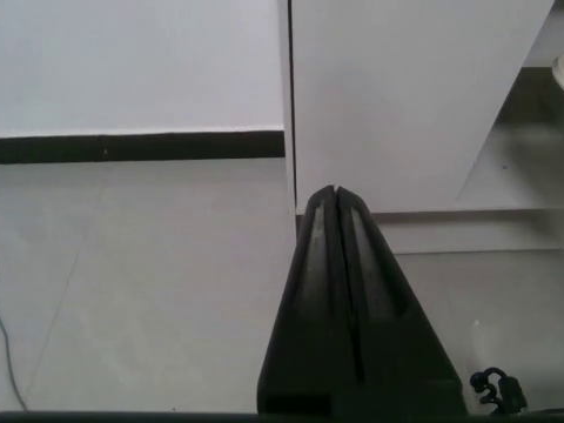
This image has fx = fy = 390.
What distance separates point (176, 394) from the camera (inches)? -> 25 in
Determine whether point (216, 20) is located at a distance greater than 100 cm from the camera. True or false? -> false
